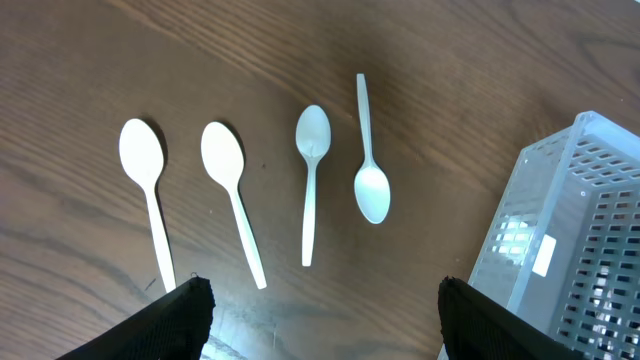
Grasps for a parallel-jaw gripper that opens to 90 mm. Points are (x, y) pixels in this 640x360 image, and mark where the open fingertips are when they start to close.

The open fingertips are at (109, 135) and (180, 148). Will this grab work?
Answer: Yes

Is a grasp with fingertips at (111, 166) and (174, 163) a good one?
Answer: Yes

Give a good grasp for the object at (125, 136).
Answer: [[110, 159], [175, 151]]

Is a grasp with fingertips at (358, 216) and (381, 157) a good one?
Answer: No

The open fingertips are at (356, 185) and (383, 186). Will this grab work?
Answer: No

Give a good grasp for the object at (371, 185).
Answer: [[344, 183], [395, 187]]

